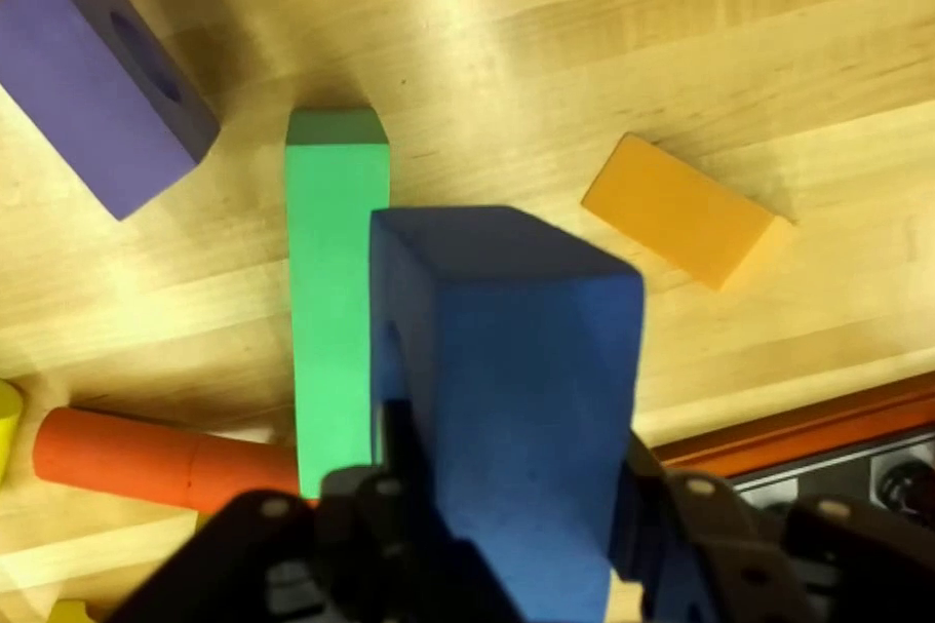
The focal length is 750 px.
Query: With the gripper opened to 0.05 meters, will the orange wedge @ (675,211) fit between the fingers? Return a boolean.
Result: true
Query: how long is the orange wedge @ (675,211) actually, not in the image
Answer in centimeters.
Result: 8.2 centimeters
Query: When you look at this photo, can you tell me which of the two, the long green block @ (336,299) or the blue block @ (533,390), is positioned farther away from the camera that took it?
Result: the long green block
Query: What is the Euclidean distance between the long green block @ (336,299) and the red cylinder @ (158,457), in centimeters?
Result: 13.1 centimeters
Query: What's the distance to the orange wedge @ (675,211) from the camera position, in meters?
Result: 0.324 meters
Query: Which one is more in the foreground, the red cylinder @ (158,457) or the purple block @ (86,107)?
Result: the purple block
